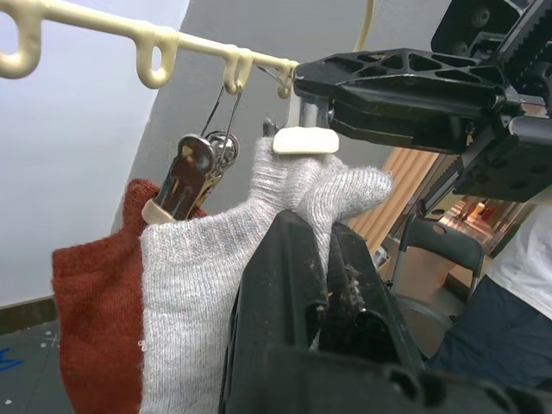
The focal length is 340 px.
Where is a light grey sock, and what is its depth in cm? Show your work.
Location: (196, 258)
Opposite edges: (143, 381), (283, 156)
Size in the image = sqrt((283 - 143)**2 + (381 - 156)**2) = 265 px
True size ~ 7.6 cm
Distance from the camera = focal length * true size / size in the image = 340 * 7.6 / 265 = 9.8 cm
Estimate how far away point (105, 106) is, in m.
0.678
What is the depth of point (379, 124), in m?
0.115
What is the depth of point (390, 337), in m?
0.060
